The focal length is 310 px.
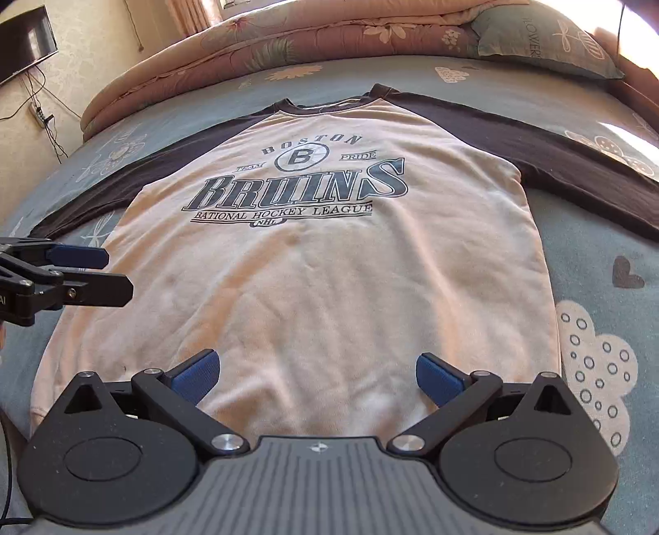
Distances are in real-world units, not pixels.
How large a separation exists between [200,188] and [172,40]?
2626 mm

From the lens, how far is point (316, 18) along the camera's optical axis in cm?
64.4

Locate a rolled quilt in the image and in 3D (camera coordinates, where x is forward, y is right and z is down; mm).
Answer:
[288,37], at (699, -96, -733)

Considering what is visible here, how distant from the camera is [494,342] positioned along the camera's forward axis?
0.505 feet

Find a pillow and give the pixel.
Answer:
[543, 41]

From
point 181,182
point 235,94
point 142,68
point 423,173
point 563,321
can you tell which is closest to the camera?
point 563,321

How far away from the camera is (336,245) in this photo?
0.224 m

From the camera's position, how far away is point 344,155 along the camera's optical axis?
0.310 m

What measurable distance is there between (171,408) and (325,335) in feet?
0.397

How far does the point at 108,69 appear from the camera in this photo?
1.407 metres

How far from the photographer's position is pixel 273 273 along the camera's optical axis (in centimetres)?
22.0

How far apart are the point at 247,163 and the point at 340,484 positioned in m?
0.366

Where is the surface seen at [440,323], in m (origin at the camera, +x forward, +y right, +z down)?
(0.167, 0.069, 0.024)

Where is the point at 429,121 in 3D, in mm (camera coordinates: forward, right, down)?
(326, 135, -199)

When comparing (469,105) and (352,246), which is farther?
(469,105)

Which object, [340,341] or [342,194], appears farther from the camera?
[342,194]

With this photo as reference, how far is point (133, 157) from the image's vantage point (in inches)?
20.19

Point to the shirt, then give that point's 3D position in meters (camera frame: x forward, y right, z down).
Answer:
(312, 280), at (0.209, -0.005, -0.001)

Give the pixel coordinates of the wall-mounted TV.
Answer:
(26, 43)

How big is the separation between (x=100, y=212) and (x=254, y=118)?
293mm

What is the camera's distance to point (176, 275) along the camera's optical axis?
0.241 metres
